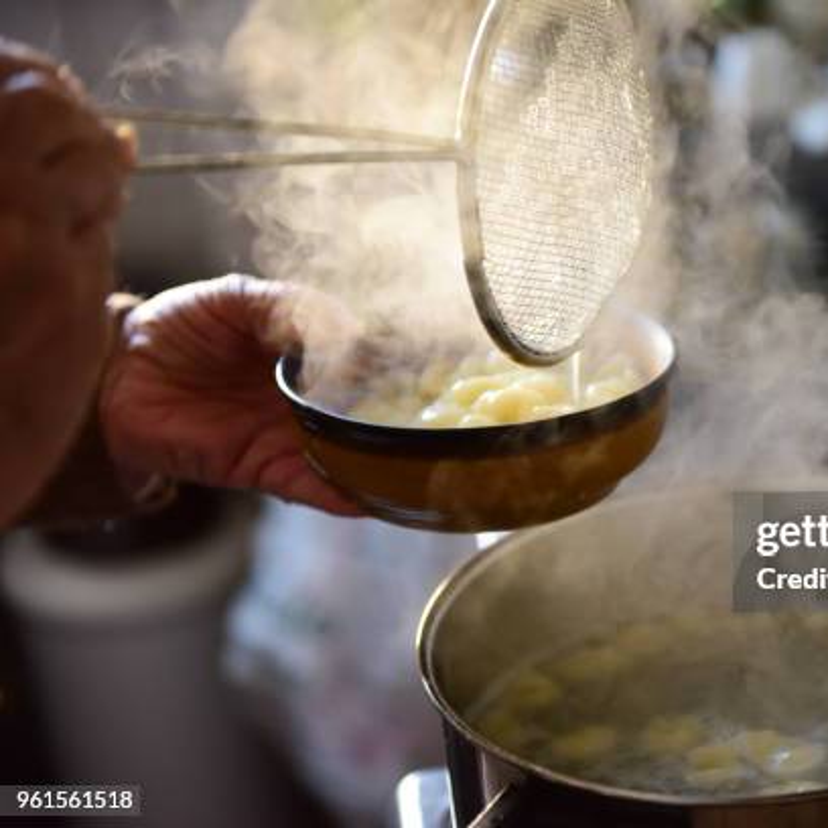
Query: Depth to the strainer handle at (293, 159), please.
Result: The camera is 73.6 cm from the strainer handle at (293, 159).
